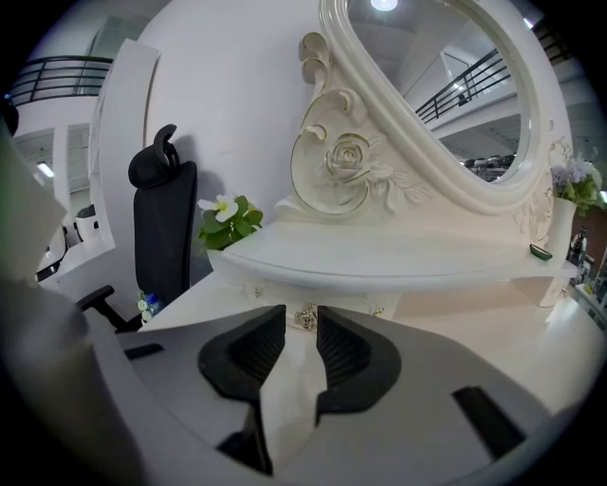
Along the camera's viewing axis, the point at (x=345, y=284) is 9.5 cm out.
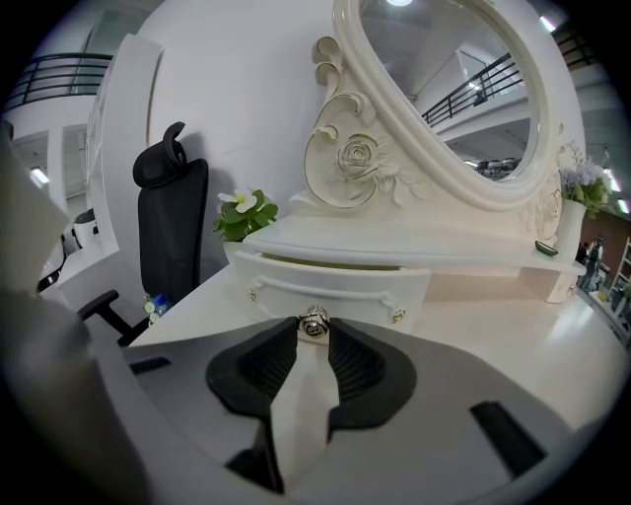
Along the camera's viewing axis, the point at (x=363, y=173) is 19.1 cm out.
